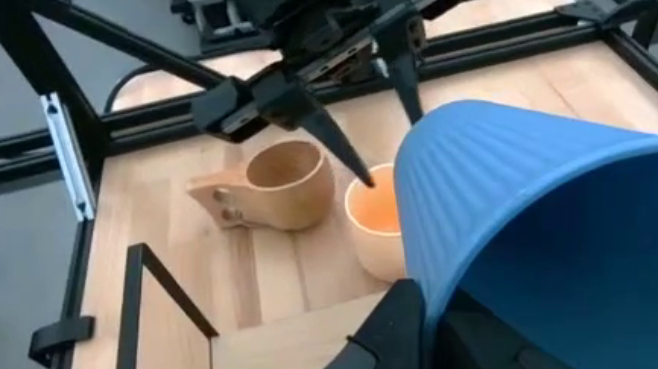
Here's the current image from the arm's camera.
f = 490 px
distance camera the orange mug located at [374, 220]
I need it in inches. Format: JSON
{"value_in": 18.1}
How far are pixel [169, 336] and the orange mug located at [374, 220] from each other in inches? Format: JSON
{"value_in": 8.1}
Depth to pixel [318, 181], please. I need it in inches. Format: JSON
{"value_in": 19.9}
